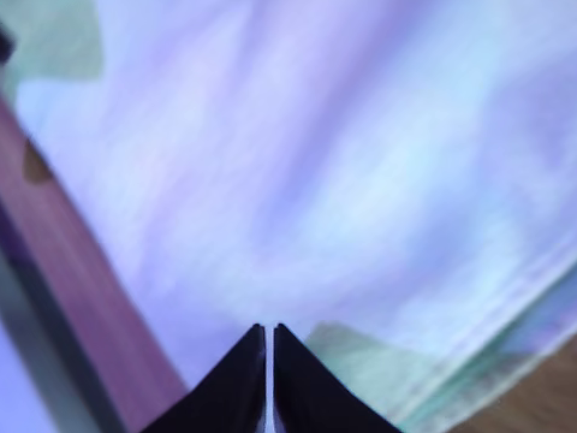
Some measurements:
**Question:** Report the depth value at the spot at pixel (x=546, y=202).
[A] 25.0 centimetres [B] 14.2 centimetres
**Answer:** B

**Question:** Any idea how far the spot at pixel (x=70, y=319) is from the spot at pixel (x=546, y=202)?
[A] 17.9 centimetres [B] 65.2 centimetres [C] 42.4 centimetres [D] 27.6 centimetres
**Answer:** A

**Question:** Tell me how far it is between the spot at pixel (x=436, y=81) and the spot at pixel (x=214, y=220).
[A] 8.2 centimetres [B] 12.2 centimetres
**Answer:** A

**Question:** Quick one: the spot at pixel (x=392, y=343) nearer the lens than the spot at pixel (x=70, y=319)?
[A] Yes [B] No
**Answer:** A

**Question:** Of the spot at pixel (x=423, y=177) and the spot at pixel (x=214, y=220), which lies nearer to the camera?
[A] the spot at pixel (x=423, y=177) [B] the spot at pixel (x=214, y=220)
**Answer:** A

